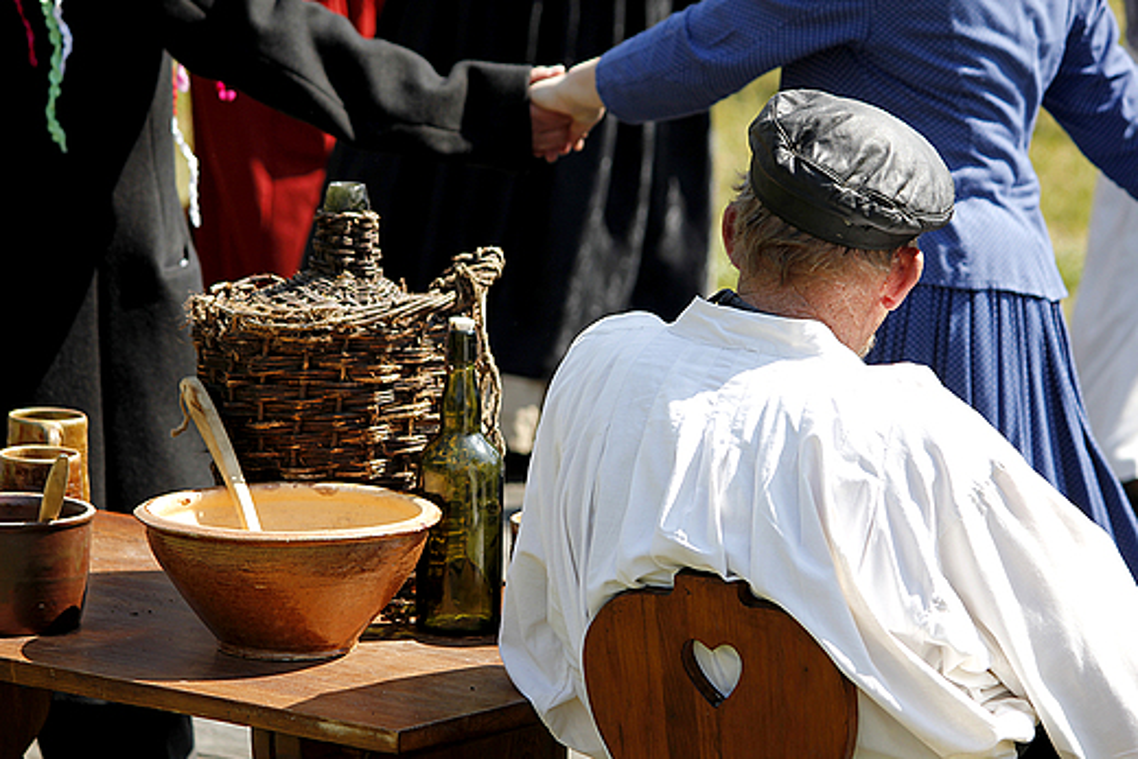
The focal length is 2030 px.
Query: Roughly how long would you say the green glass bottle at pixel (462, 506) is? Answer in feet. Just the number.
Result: 0.9
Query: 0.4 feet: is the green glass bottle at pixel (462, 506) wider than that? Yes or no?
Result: No
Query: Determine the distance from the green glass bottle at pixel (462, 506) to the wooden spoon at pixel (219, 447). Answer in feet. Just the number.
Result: 0.7
